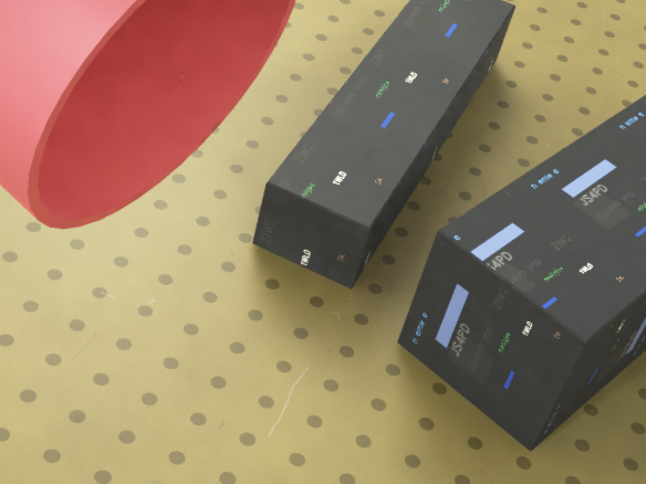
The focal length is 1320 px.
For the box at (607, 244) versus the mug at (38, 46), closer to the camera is the mug.
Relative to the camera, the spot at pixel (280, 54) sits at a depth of 65cm.
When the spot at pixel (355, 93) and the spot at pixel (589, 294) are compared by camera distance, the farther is the spot at pixel (355, 93).
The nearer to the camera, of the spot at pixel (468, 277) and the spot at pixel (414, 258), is the spot at pixel (468, 277).
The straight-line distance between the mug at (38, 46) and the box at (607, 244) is 28cm.
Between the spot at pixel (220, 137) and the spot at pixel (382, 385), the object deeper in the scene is the spot at pixel (220, 137).
